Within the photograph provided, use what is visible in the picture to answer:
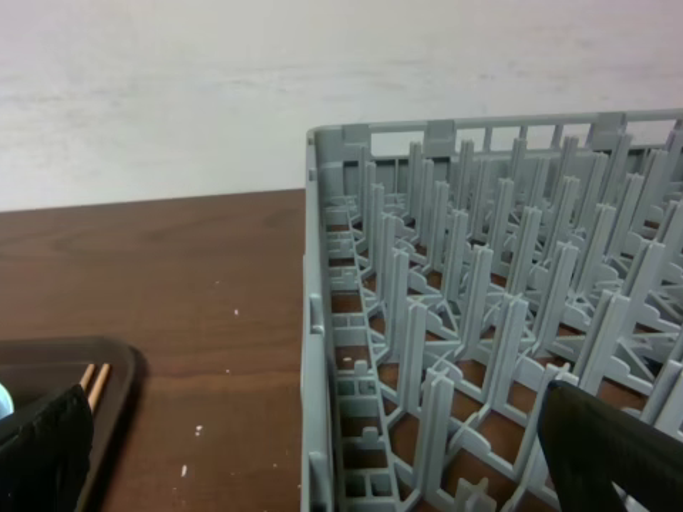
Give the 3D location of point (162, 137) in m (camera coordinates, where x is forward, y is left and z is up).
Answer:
(0.562, 0.225, 0.149)

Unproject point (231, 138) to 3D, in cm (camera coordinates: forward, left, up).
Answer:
(57.5, 14.0, 14.9)

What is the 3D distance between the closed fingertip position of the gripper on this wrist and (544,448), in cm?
5.0

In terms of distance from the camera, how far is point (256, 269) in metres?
0.454

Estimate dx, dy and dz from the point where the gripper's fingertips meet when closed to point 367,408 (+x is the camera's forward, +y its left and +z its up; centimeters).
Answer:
(19.6, -2.4, -6.1)

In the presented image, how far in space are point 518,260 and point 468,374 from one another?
0.327 ft

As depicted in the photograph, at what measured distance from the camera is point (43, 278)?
44.2 centimetres

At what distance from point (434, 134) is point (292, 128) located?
17.7cm

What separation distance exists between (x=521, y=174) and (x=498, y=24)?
194 millimetres

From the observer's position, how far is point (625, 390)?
0.312 m

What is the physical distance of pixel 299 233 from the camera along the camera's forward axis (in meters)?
0.517

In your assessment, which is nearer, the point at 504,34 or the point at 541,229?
the point at 541,229

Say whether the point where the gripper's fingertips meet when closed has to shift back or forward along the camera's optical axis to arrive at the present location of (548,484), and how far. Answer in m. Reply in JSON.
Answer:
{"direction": "forward", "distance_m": 0.161}

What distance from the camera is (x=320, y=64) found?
1.787ft

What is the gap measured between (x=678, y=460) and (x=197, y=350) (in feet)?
1.089

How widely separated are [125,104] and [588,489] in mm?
589

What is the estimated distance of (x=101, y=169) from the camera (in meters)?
0.572

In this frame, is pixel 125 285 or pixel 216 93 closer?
pixel 125 285

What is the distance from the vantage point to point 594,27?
56.5 centimetres

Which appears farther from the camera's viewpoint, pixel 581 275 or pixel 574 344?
pixel 581 275

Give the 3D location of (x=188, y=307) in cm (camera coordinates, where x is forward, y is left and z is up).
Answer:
(40.1, 13.6, -4.6)

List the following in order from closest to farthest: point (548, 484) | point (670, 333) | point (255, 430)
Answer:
1. point (548, 484)
2. point (255, 430)
3. point (670, 333)

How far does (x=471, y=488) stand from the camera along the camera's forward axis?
24.7cm

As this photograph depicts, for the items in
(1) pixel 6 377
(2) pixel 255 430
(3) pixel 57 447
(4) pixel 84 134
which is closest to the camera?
(3) pixel 57 447

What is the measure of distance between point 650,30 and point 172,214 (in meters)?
0.619

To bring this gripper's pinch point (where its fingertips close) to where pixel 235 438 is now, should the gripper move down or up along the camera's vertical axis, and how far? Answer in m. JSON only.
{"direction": "down", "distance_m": 0.081}

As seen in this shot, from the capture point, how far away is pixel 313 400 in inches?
6.94
